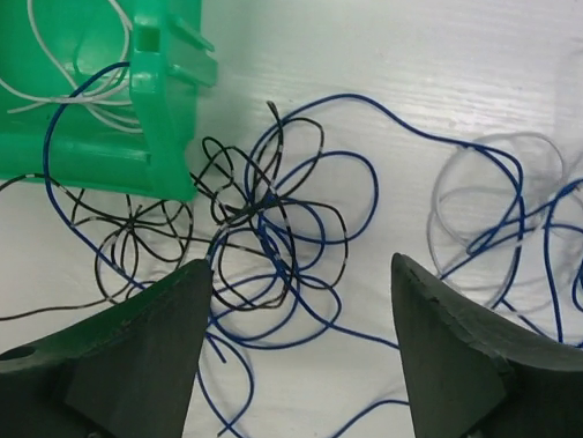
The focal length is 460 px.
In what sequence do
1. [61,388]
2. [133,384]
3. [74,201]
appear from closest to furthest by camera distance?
1. [61,388]
2. [133,384]
3. [74,201]

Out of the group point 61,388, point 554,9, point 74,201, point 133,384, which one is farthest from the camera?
point 74,201

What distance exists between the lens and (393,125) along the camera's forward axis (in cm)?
21.0

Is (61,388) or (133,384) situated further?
(133,384)

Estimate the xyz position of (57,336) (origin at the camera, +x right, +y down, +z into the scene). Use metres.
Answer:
(-0.044, 0.022, 0.088)

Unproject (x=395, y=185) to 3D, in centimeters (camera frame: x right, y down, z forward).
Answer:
(5.0, -1.6, 21.5)

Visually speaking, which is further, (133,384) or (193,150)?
(193,150)

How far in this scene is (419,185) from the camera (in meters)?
0.214

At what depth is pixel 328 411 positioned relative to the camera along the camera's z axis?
0.238 m

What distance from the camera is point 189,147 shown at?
21.8 cm

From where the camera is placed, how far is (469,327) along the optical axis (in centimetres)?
8.5

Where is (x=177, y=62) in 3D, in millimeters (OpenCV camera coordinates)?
(-37, -50, 148)

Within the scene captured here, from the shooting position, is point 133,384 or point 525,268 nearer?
point 133,384

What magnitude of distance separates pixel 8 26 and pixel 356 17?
155mm

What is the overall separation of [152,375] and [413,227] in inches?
5.95

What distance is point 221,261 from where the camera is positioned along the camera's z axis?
8.94 inches

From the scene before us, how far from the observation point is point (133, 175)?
18.1 cm

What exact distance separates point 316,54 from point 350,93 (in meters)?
0.023

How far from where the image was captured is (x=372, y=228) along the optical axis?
0.219 meters

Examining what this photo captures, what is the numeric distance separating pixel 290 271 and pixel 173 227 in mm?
61

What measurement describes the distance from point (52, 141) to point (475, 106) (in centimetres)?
17.9

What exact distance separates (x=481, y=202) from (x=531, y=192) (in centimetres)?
2.4

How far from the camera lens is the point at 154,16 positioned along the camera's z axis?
134 mm
